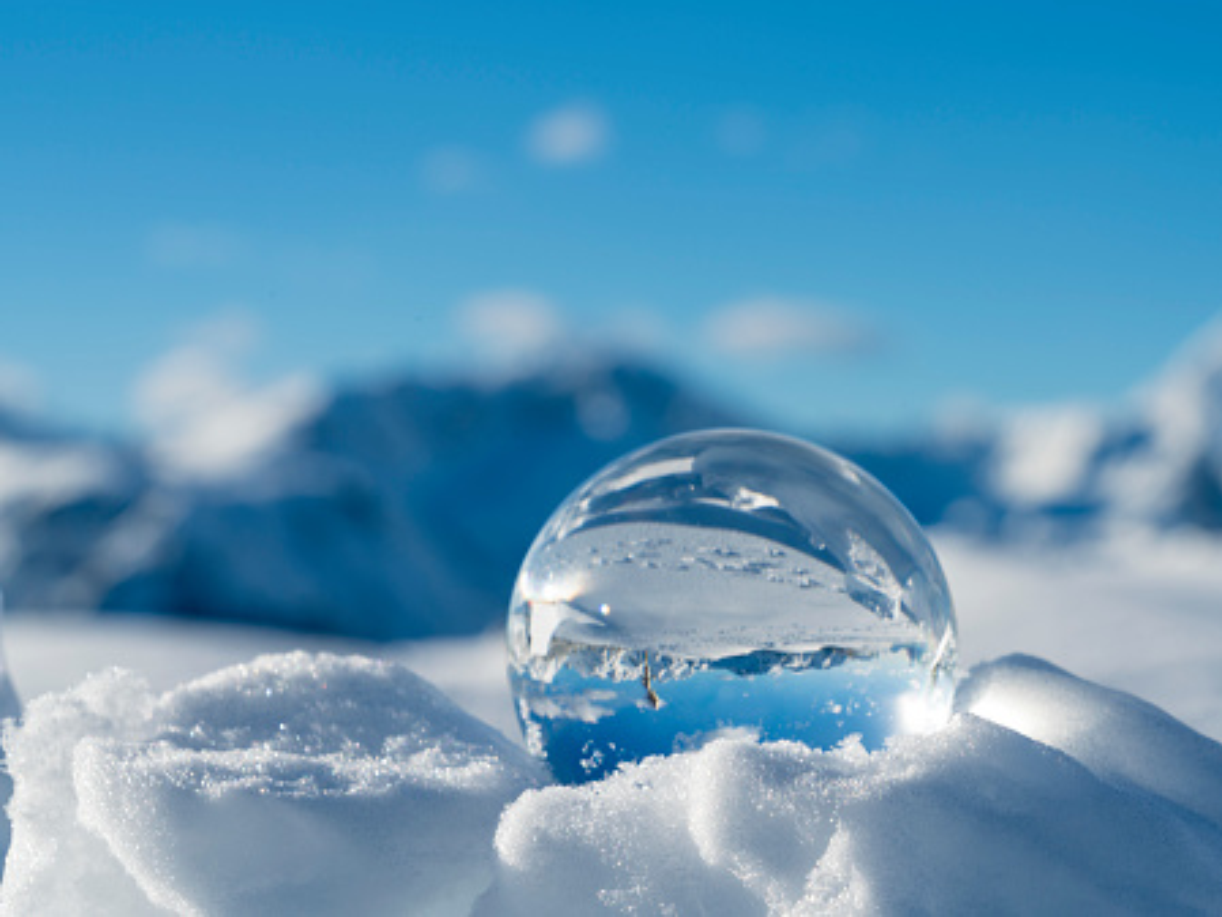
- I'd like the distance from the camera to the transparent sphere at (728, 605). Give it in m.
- ~0.321 m
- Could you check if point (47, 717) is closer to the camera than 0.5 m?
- yes
